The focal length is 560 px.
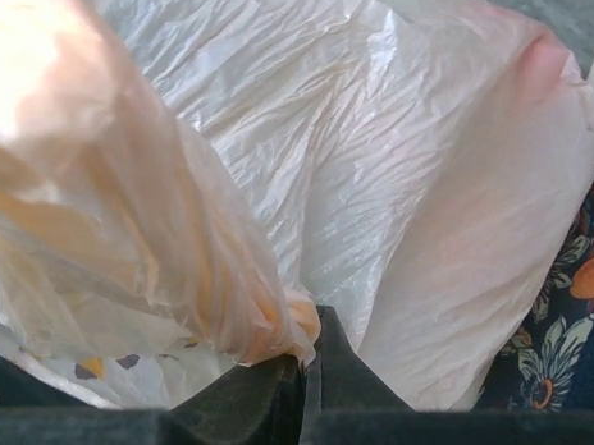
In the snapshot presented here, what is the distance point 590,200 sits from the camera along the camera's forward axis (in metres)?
0.305

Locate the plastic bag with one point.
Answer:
(88, 174)

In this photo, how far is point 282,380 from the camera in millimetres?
91

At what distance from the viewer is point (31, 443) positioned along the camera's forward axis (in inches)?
1.29

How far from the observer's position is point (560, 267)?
0.308 m

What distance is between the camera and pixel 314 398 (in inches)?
3.29

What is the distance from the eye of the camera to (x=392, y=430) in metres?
0.032

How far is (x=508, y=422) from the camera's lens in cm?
3.2

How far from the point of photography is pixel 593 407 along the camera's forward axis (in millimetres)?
218
